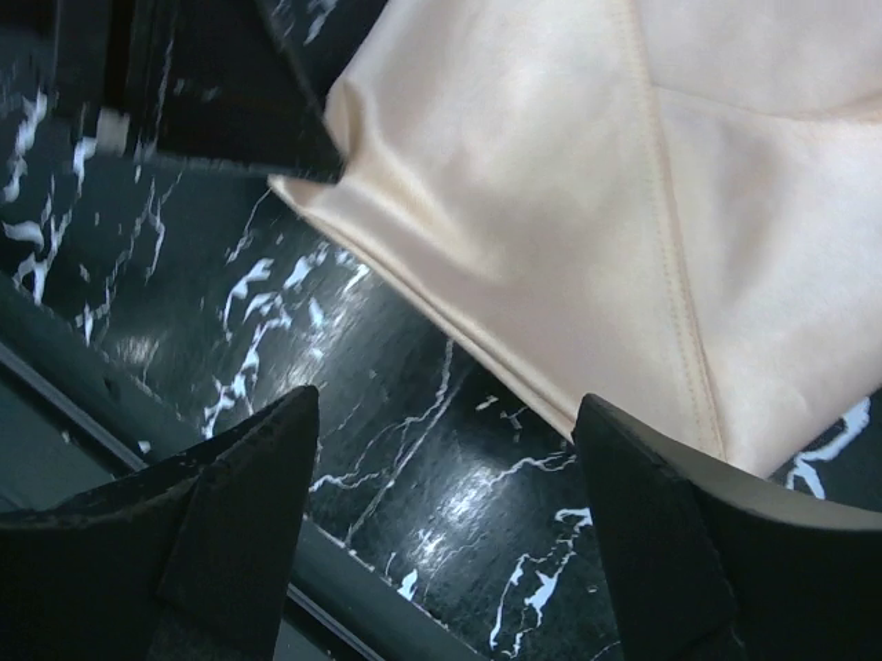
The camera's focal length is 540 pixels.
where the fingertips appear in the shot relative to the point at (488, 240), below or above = below
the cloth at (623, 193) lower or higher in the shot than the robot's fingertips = higher
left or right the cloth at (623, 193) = right
